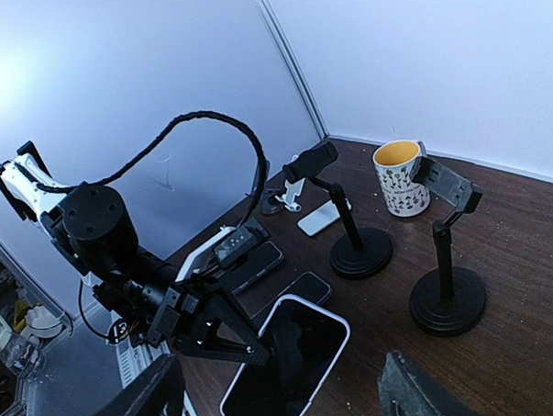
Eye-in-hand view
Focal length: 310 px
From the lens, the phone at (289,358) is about 0.27 m away.
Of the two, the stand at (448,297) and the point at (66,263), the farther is the point at (66,263).
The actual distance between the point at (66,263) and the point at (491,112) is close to 1.09 m.
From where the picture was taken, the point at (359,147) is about 0.83 m away.
